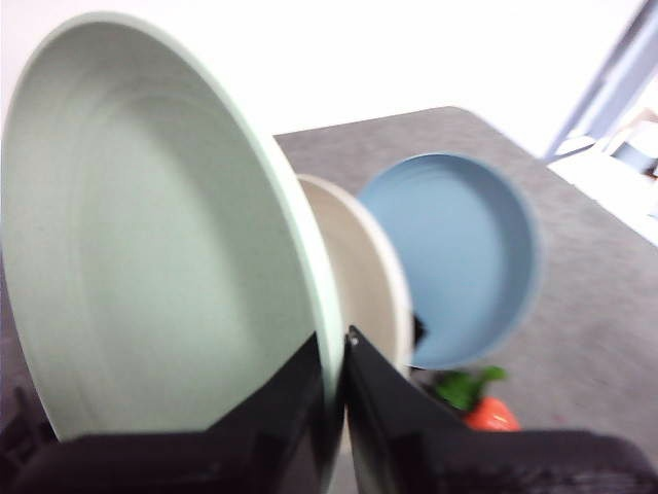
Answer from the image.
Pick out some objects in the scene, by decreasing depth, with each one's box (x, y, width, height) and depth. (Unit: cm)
1. blue plate: [359, 153, 180, 215], 44.0 cm
2. red toy vegetable: [464, 396, 56, 35], 41.9 cm
3. beige plate: [299, 175, 113, 199], 29.9 cm

